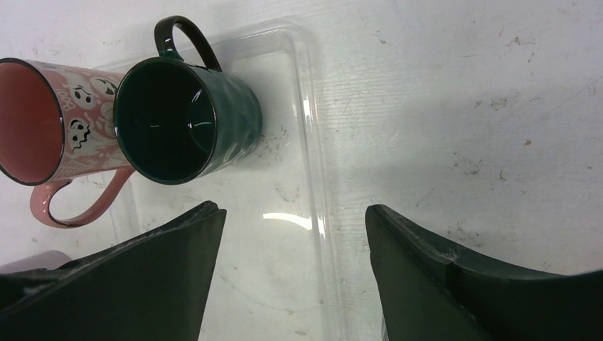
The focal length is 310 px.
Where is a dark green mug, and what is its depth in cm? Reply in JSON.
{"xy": [187, 110], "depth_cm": 28.9}
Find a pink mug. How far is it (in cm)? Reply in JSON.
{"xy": [40, 129], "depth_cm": 24.2}
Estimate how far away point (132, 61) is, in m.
0.315
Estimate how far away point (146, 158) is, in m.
0.234
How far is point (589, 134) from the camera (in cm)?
21.4
